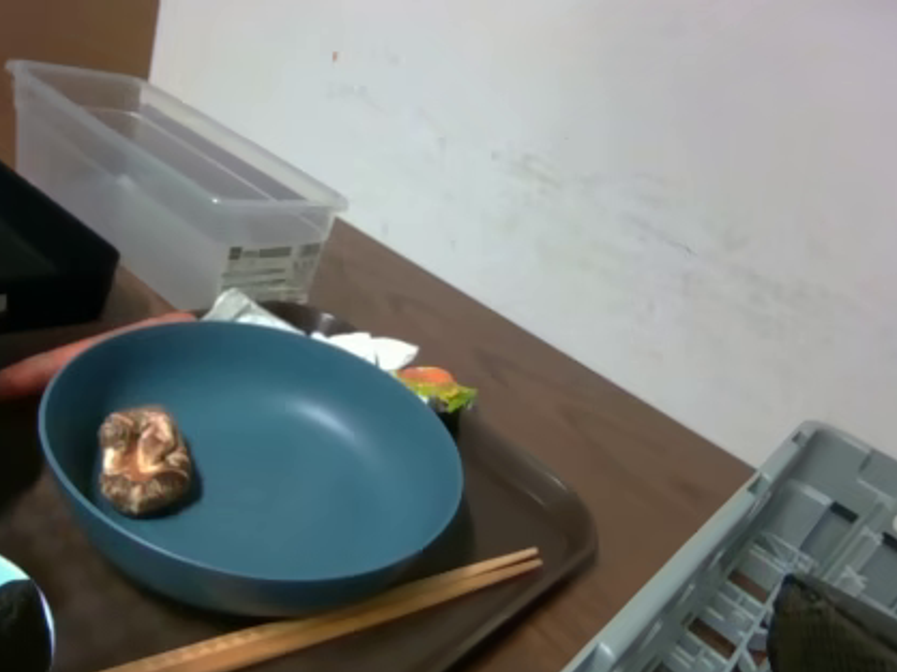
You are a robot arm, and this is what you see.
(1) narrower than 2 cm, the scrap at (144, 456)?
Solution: nope
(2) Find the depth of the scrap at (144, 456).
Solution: approximately 33.3 cm
